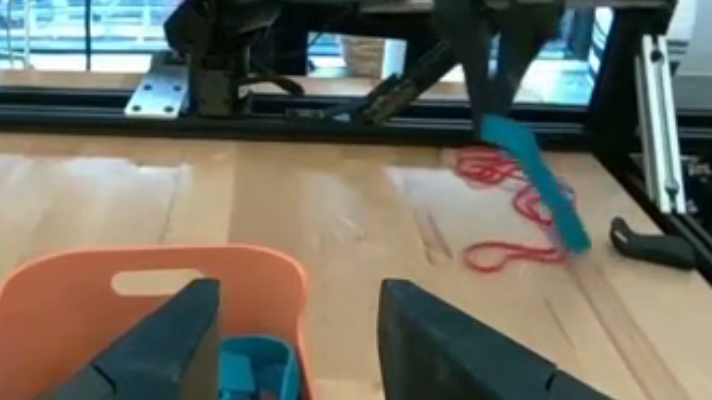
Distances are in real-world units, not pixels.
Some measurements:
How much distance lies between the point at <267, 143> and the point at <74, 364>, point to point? 33.2cm
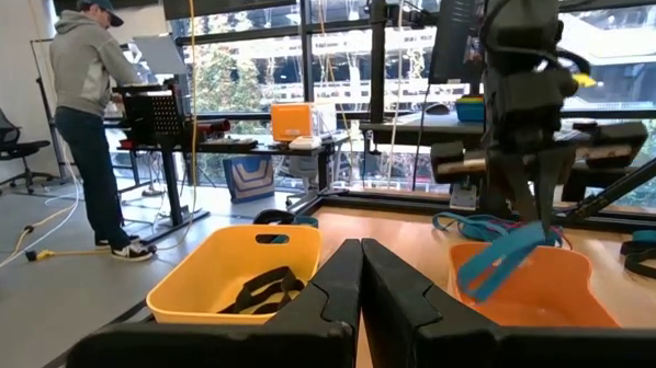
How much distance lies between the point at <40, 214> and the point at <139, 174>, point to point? 89.0cm
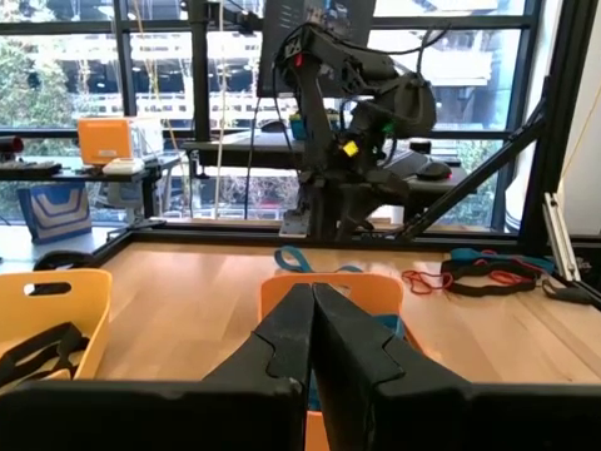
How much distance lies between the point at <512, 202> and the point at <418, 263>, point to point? 308.2cm
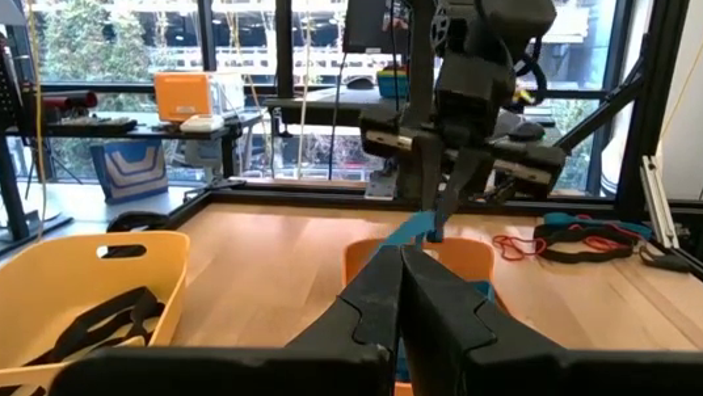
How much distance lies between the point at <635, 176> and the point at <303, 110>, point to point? 69.9cm
